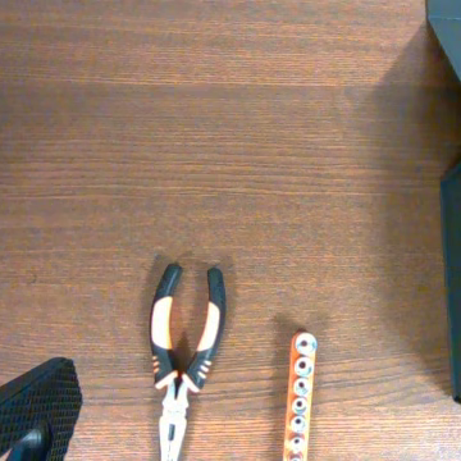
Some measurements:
Operator: Slicing the image top to bottom at a point between the socket strip at pixel 304,341 and the pliers at pixel 187,382, would the pliers at pixel 187,382 be in the right or left half?
Robot: Left
Operator: If a divider were set up midway between the pliers at pixel 187,382 and the socket strip at pixel 304,341, which compartment would the socket strip at pixel 304,341 end up in, from the camera's view: left or right?
Robot: Right
